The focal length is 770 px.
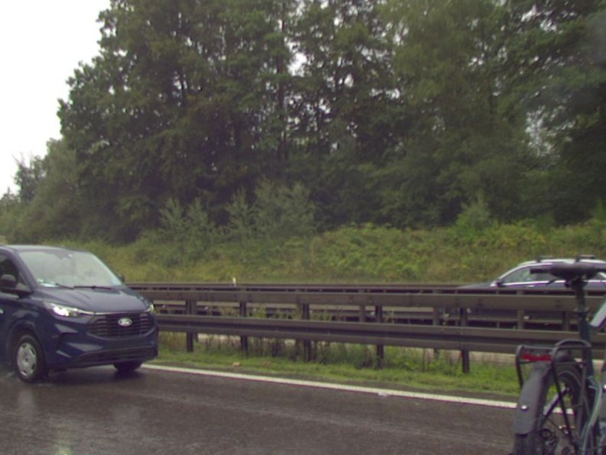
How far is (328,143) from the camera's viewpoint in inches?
2413

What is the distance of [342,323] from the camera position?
11.5m

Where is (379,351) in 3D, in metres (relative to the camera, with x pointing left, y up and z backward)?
(-1.18, -1.87, -12.00)

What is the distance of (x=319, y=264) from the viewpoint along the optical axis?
4418 centimetres

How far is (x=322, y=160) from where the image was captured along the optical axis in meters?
60.3

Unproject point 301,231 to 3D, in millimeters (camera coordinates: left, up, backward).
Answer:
(140, -235, -46133)

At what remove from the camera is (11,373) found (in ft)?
34.5

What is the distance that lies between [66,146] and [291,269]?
106ft

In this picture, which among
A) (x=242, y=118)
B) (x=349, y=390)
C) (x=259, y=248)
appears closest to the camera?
(x=349, y=390)

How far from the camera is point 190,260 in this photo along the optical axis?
51.0 m

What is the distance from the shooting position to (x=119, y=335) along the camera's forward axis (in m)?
11.2

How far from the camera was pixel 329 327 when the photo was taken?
1155cm

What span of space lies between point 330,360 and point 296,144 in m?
58.3

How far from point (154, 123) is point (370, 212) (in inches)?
759

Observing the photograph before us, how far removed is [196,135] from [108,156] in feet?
32.8

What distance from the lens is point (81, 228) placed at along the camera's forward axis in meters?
76.9

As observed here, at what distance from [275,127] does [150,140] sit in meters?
11.5

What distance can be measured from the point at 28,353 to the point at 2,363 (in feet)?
1.85

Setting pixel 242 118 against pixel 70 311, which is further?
pixel 242 118

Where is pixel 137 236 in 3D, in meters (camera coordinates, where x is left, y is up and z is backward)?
(14.94, -0.72, -68.14)

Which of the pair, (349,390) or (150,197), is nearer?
(349,390)

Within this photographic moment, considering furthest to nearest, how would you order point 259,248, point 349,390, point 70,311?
1. point 259,248
2. point 70,311
3. point 349,390

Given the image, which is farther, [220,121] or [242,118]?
[220,121]
